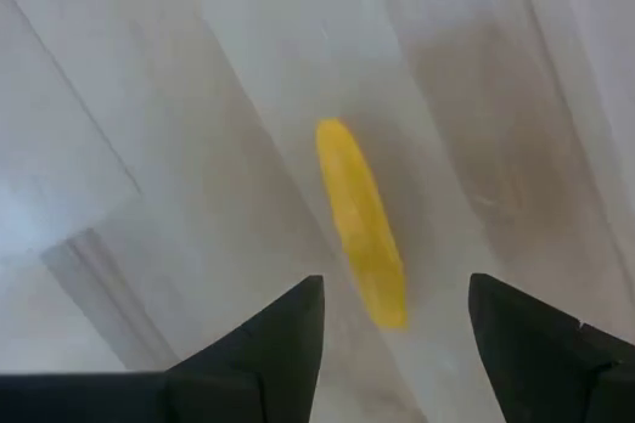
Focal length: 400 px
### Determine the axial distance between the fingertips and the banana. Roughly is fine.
1 centimetre.

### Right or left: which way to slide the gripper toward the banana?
Left.

